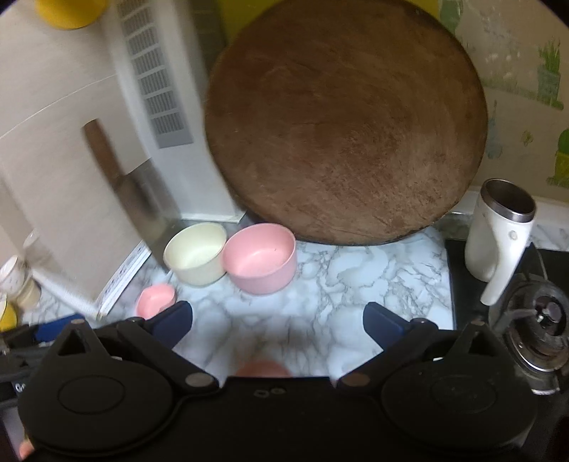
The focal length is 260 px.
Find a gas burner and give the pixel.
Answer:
(541,330)

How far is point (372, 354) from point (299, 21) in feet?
1.30

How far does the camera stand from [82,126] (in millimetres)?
284

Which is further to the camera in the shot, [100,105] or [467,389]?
[100,105]

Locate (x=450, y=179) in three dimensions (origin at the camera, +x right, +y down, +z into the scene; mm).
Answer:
(238, -87, 304)

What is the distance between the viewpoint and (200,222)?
19.18 inches

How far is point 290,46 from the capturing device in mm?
234

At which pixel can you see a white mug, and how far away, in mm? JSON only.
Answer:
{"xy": [497, 235], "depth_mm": 238}

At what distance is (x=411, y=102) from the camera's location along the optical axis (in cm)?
24.9

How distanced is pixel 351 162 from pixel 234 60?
0.649ft

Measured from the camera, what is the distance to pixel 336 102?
0.902ft

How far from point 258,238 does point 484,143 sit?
1.234ft

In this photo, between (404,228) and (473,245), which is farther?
(404,228)

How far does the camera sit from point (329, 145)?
0.32 meters

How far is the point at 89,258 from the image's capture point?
13.02 inches

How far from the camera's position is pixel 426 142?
0.28m

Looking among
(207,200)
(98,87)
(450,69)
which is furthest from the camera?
(207,200)

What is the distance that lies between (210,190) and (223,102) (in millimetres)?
173

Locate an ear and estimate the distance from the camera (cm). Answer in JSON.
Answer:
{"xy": [263, 369], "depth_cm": 24.6}

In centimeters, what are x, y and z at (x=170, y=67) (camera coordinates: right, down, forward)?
(-15.4, -25.1, 29.7)
